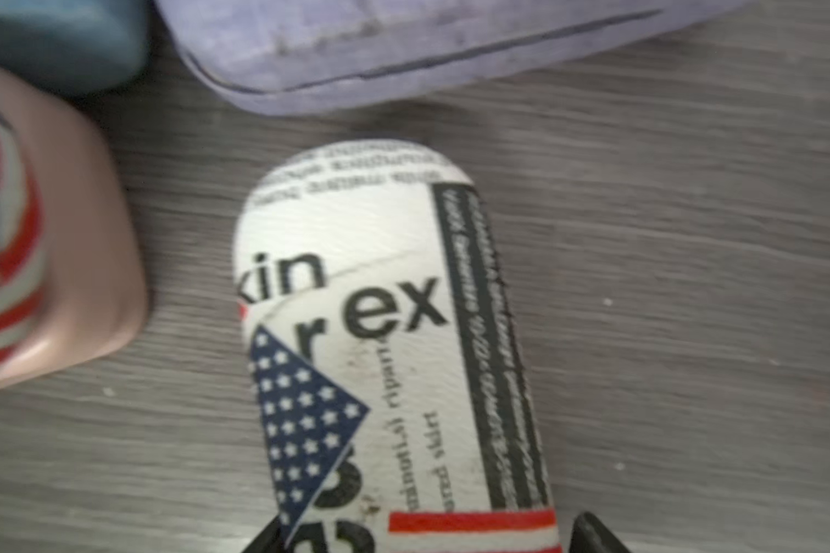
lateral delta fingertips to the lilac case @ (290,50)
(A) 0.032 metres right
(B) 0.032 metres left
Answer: B
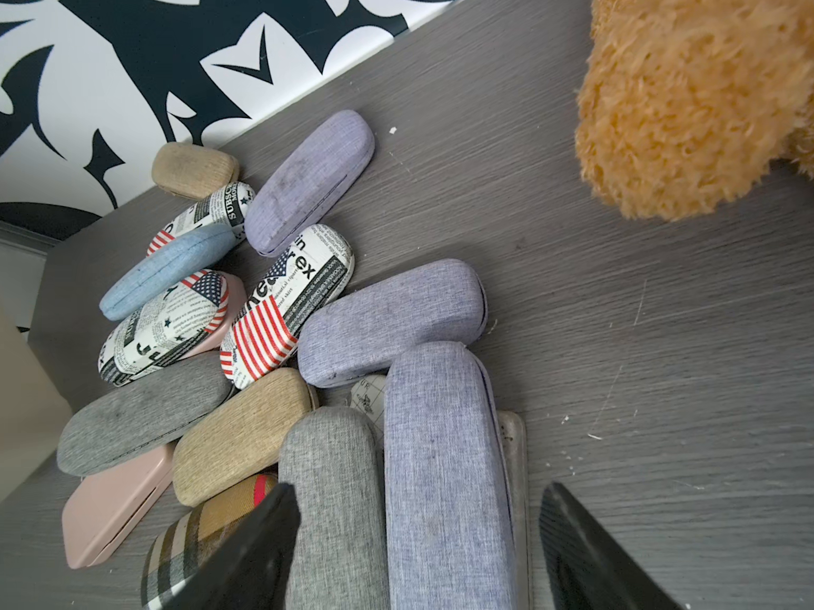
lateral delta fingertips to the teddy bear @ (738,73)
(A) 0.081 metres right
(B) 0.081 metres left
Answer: A
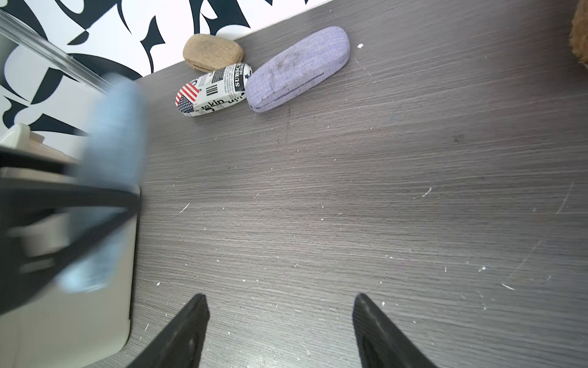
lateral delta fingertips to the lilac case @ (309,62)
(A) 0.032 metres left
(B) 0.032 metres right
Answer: B
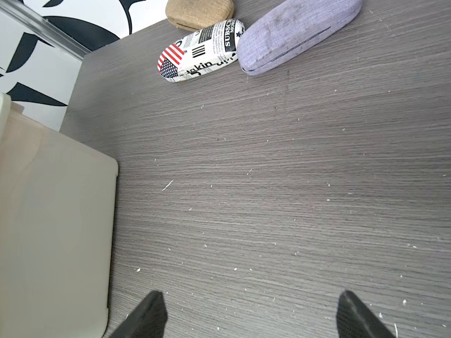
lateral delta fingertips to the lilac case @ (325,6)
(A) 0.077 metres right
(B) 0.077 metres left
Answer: A
